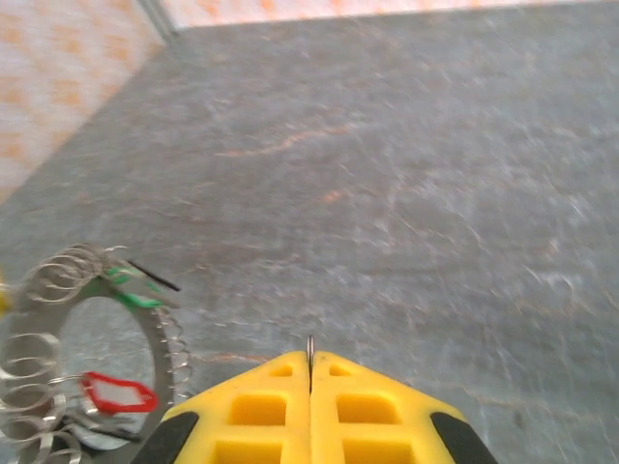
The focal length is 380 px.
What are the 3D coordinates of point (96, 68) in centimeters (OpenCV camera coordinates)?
(-42.8, -31.7, 73.9)

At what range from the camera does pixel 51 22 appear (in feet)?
2.18

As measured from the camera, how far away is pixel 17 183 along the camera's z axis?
0.62 metres

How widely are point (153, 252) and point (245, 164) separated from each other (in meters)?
0.15

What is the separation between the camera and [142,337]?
35.5 centimetres

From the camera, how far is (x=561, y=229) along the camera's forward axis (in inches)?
11.28

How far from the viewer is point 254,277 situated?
0.35 metres

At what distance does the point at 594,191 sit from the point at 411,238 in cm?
14.6

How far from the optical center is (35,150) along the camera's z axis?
68.3 centimetres

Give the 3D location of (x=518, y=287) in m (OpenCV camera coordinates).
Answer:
(0.149, 0.043, 0.272)

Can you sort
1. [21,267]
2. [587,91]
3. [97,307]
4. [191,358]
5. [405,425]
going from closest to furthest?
[405,425] < [191,358] < [587,91] < [97,307] < [21,267]

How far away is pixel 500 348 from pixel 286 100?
1.296ft

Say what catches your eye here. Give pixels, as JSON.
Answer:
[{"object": "green key", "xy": [131, 277]}]

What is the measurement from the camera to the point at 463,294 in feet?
0.93

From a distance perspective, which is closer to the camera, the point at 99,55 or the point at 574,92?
the point at 574,92

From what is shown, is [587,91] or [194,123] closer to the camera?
[587,91]

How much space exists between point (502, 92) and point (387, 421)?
0.41 meters

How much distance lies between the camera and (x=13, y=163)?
660mm
